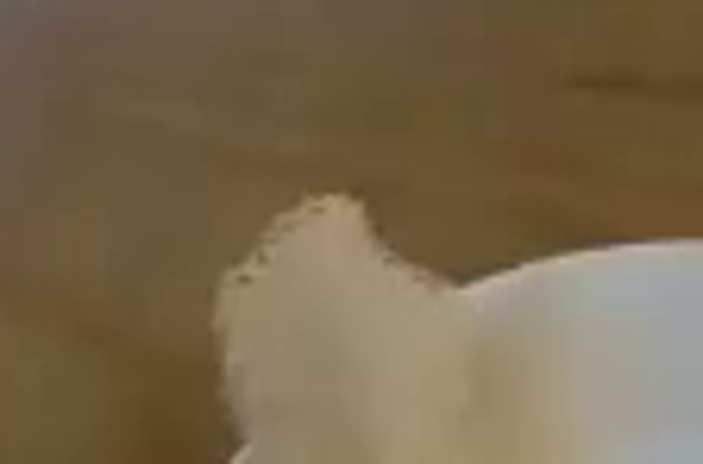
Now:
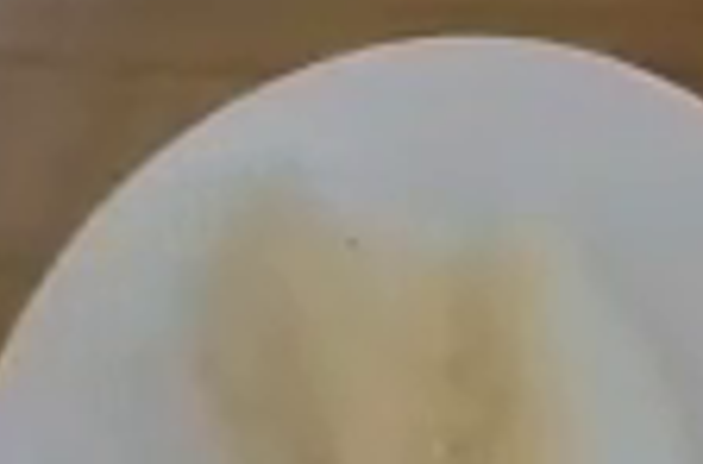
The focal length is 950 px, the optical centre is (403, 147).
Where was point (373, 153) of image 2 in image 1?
[700, 332]
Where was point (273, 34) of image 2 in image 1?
[539, 185]
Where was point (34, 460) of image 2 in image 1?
out of view
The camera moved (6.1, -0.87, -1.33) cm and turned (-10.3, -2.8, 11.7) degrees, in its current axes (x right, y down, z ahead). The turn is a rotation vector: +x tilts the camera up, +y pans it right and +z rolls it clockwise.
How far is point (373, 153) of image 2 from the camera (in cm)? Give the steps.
In image 1: (700, 332)
Lens distortion: too large to triangulate
Depth ≈ 15.8 cm
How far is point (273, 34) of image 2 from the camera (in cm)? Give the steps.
In image 1: (539, 185)
Lens distortion: small
With the camera's turn undone = (539, 185) rotated by (10.3, 2.8, -11.7) degrees = (576, -20)
Shift in x = 576 − 273 = 303 px
Pixels from centre = 576 − 403 = 173 px
Depth = (focal length × move right − pixels from centre × move ahead) / shift = (950 × 6.1 − 173 × (-1.33)) / 303 = (5795 − (-230.09)) / 303 = 6025.09 / 303 = 19.9 cm
